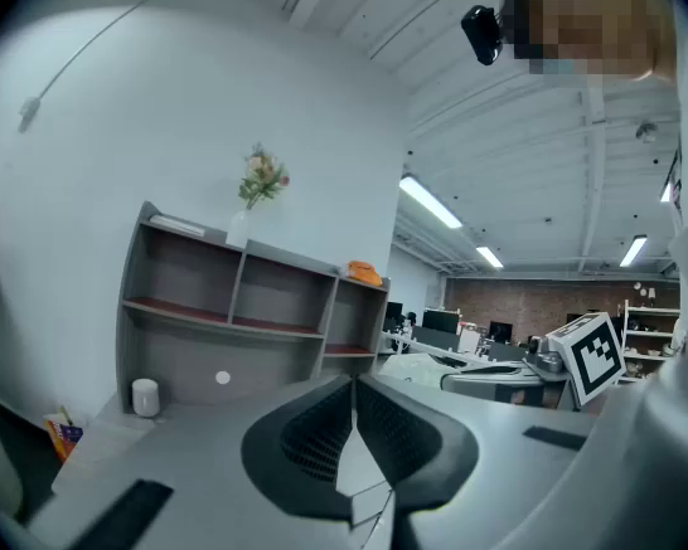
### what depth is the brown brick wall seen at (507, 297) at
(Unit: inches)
Roughly 145.5 inches.

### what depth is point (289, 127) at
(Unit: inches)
Roughly 27.7 inches.

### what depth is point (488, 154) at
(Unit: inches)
Roughly 60.2 inches.

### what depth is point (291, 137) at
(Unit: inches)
Roughly 27.9 inches.

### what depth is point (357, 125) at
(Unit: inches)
Roughly 35.0 inches.

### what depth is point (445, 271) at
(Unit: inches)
Roughly 170.8 inches.

